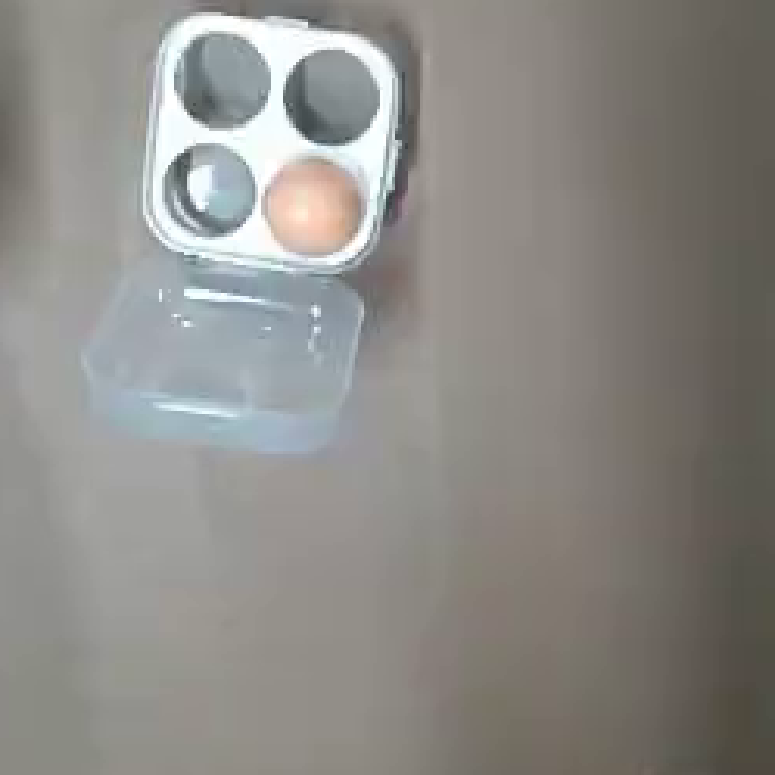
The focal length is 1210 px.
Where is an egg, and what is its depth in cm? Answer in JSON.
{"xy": [312, 203], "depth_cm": 49.8}
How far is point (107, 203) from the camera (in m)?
0.558
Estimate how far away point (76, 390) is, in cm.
58.1
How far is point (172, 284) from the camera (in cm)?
53.5
